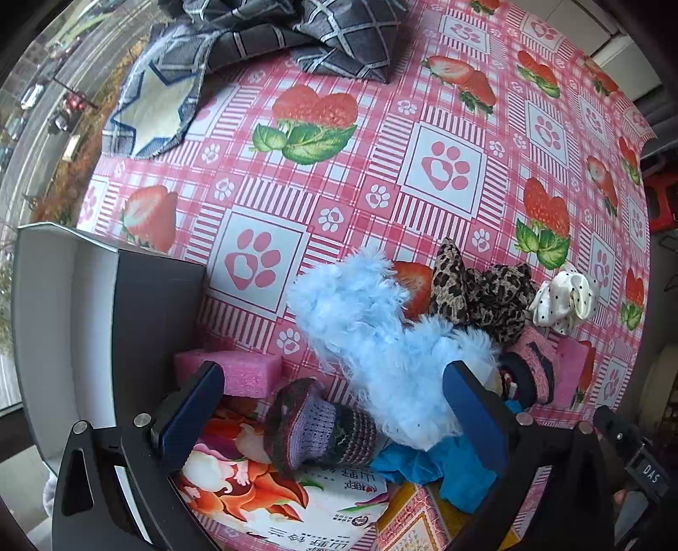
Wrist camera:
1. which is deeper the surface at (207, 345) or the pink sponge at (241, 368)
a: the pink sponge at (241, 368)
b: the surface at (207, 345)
b: the surface at (207, 345)
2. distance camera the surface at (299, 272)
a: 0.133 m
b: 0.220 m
b: 0.220 m
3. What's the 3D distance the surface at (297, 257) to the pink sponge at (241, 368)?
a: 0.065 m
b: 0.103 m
b: 0.103 m
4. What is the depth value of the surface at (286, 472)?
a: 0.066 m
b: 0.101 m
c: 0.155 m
c: 0.155 m
